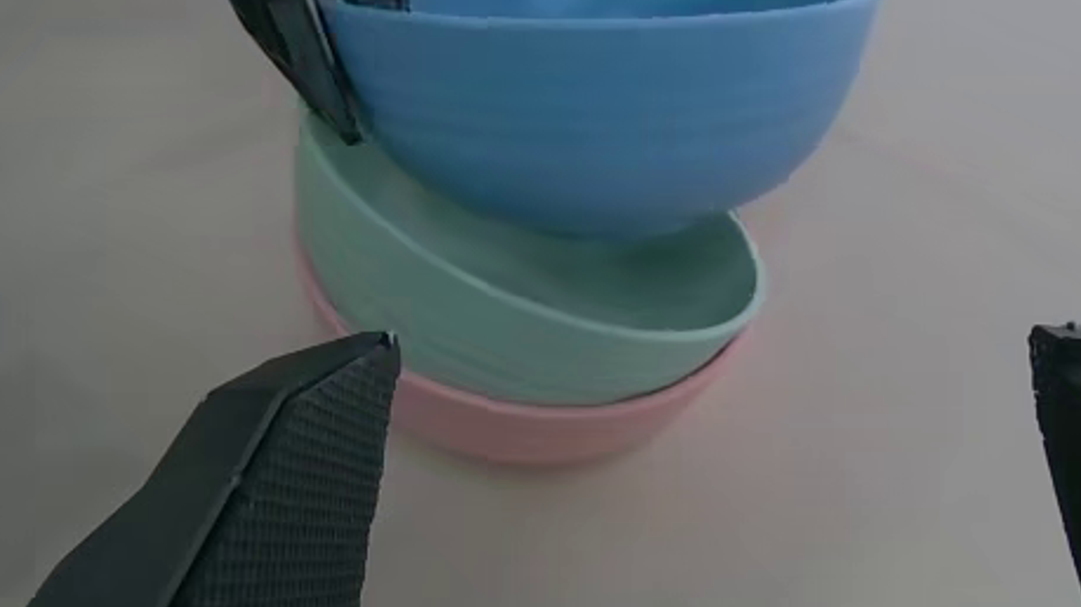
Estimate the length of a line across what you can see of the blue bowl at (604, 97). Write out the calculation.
Real span ~ 11.5 cm
Edges: (359, 97), (844, 97)
Span in the image = 844 - 359 = 485 px
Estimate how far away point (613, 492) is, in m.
0.266
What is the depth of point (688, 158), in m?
0.205
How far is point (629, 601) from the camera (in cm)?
24.6
